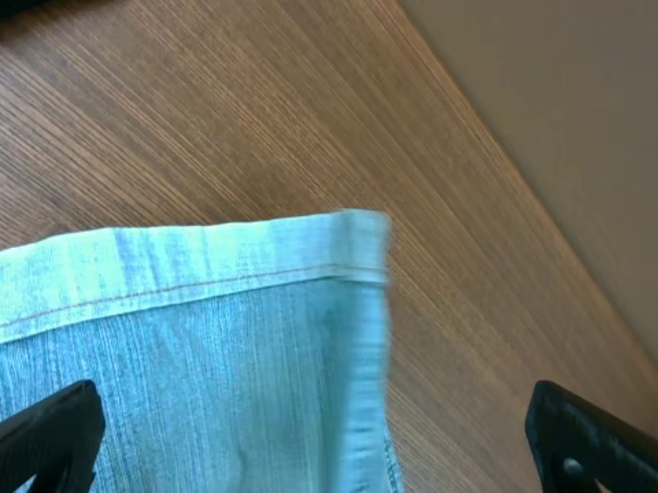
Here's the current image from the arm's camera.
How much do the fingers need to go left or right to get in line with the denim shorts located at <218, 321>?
Left by 2.0 in
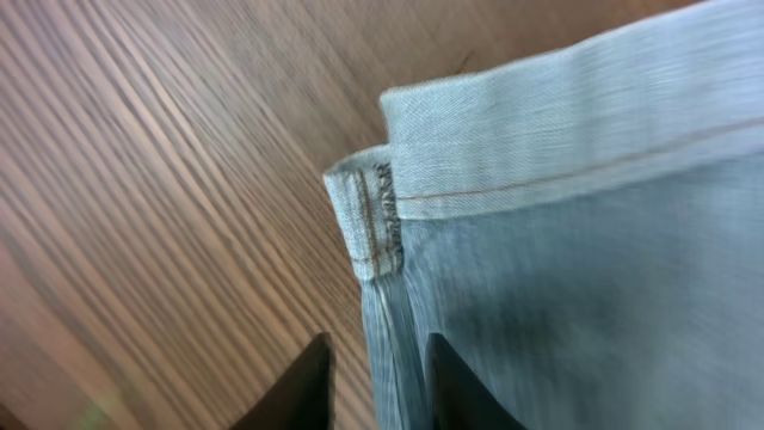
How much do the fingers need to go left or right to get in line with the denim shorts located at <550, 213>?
Right by 2.0 in
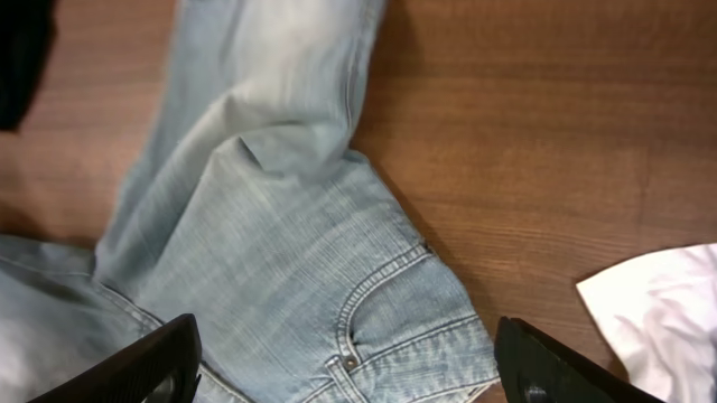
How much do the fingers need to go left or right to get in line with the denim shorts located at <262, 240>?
Left by 3.0 in
